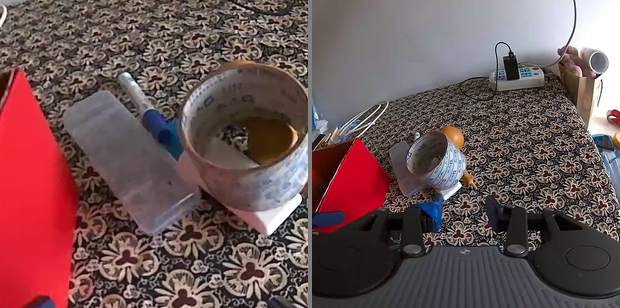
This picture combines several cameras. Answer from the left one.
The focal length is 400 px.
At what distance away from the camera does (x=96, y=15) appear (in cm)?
52.3

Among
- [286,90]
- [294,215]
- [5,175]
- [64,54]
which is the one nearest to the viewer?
[5,175]

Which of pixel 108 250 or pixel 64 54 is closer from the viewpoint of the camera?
pixel 108 250

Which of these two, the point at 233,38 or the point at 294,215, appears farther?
the point at 233,38

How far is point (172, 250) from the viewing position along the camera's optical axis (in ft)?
0.886

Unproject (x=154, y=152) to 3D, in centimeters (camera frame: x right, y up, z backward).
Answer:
(0.0, 0.1, -30.7)

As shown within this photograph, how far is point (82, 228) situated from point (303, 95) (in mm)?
185

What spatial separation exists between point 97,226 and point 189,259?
0.250ft

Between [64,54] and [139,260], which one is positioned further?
[64,54]

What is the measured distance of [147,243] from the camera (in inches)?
10.97

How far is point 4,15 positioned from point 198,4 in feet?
0.960

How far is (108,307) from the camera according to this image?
0.249 m

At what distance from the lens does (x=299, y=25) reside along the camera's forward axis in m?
0.430

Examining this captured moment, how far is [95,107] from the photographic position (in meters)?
0.342

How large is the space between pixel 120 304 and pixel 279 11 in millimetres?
397

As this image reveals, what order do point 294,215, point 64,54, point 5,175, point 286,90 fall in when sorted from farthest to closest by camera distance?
point 64,54
point 294,215
point 286,90
point 5,175

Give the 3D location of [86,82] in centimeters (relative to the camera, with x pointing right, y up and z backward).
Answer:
(-7.3, 7.8, -41.9)

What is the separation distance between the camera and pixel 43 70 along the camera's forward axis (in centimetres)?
45.3

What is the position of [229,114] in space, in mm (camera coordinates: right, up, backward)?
(55, 30, -285)

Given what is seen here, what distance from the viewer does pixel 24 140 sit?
0.731 ft

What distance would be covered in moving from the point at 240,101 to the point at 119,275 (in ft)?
0.487

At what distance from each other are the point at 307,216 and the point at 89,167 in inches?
7.20

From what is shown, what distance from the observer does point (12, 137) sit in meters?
0.209
